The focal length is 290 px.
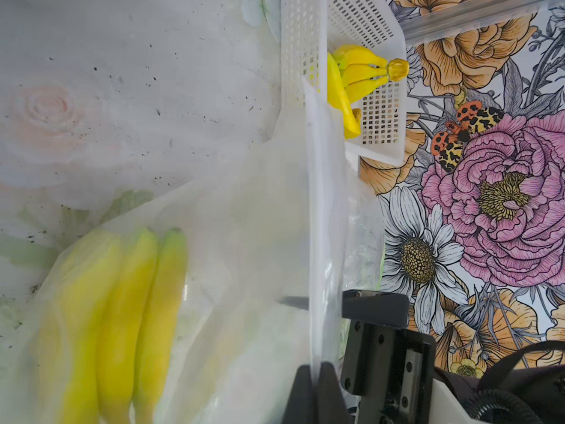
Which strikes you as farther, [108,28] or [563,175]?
[563,175]

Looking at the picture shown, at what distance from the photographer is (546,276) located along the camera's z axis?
51.3 cm

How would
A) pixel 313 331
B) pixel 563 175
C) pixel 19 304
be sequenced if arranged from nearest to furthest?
pixel 313 331 → pixel 19 304 → pixel 563 175

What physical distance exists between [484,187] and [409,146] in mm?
195

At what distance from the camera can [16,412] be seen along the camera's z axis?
0.24m

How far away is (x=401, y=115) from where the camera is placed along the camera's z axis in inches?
24.55

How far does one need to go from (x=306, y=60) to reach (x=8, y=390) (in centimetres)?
42.0

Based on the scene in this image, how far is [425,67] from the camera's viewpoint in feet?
2.21

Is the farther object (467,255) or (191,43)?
(467,255)

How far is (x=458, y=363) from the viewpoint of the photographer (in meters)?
0.61

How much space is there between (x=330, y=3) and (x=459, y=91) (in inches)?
13.93

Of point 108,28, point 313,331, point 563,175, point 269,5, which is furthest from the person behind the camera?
point 563,175

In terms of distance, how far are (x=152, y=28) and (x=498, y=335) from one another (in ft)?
2.53

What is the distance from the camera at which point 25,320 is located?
242 mm

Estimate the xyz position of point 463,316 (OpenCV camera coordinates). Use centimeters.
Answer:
(41.5, 22.3, 60.9)

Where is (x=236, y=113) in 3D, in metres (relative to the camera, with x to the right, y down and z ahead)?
(-0.058, -0.121, 0.393)

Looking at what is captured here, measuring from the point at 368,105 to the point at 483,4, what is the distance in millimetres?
302

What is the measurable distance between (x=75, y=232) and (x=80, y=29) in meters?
0.16

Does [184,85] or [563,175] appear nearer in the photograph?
[184,85]

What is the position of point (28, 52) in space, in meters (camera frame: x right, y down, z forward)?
(-0.186, -0.110, 0.242)

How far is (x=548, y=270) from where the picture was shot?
512mm

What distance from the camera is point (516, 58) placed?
0.55 metres

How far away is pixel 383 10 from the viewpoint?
525 mm
